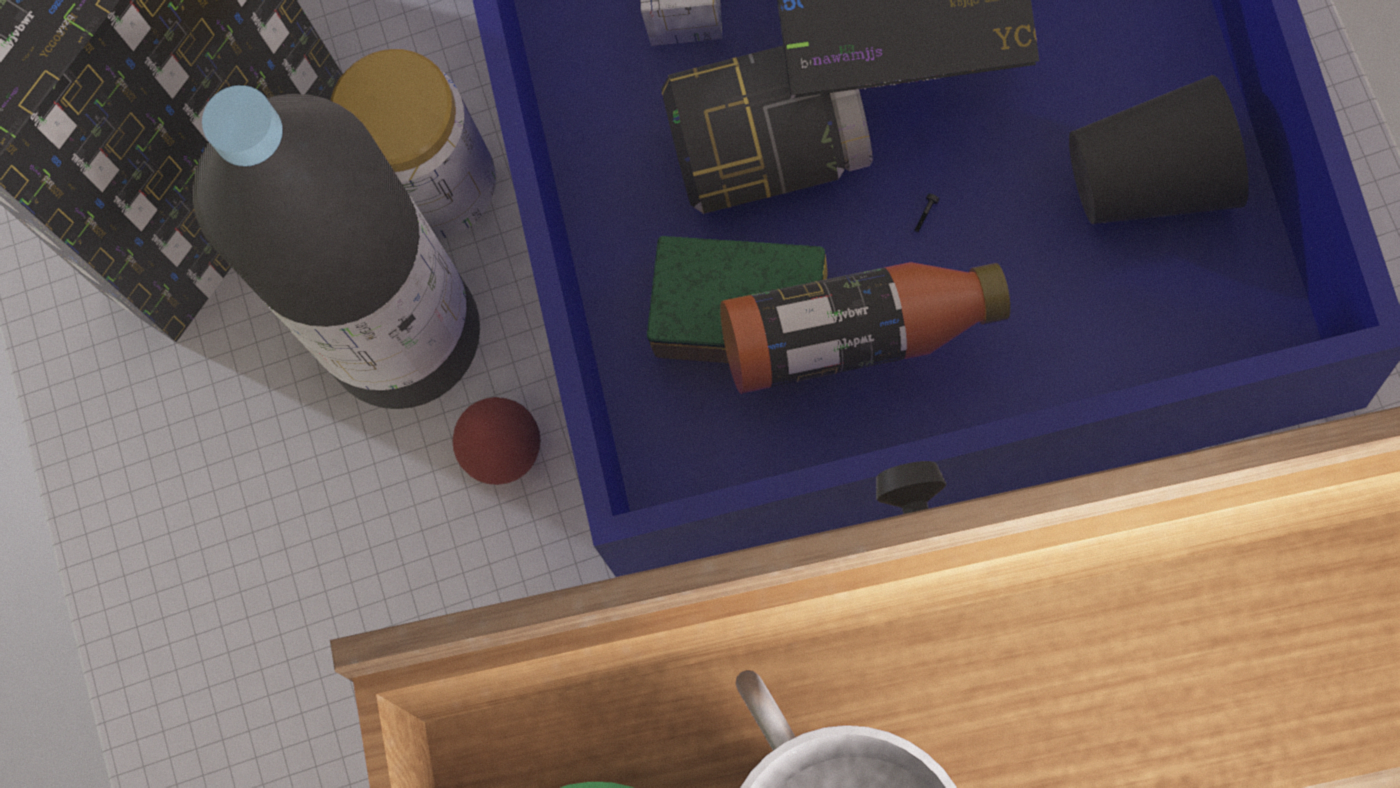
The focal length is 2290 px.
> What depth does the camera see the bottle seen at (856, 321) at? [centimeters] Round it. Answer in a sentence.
The distance between the camera and the bottle seen at (856, 321) comes out to 115 centimeters.
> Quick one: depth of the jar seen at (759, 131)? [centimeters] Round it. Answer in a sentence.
Looking through the camera, the jar seen at (759, 131) is about 119 centimeters away.
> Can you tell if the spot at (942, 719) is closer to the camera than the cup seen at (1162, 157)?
Yes
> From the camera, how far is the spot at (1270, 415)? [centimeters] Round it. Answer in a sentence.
The spot at (1270, 415) lies at roughly 116 centimeters from the camera.
